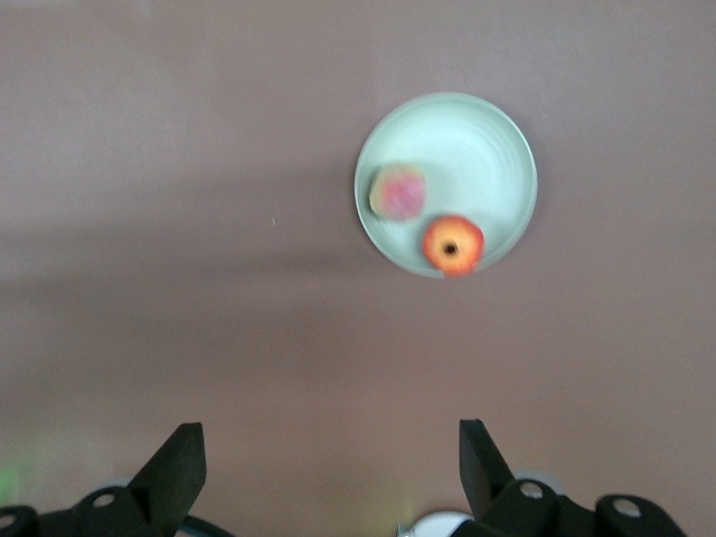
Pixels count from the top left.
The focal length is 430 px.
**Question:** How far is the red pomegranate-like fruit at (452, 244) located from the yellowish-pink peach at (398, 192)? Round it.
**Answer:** 4 inches

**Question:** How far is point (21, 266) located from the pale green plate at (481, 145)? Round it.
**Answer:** 28 inches

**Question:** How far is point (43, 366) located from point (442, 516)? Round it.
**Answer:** 29 inches

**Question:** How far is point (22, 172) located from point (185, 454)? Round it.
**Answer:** 28 inches

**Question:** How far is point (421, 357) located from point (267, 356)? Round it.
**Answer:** 9 inches

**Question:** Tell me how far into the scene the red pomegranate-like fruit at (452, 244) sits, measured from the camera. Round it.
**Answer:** 22 inches

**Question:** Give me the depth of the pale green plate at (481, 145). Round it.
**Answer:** 21 inches

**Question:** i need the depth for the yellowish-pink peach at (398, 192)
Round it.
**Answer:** 22 inches

